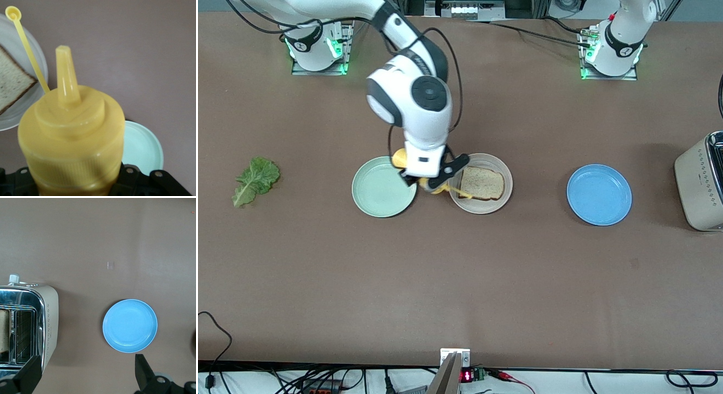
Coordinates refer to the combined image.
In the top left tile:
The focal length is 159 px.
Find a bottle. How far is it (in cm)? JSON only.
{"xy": [73, 134], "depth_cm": 7.2}
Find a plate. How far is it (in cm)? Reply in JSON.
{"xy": [17, 113], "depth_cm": 29.2}
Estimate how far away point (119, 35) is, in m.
0.303
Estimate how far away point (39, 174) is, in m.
0.080
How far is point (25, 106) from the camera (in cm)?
29.4
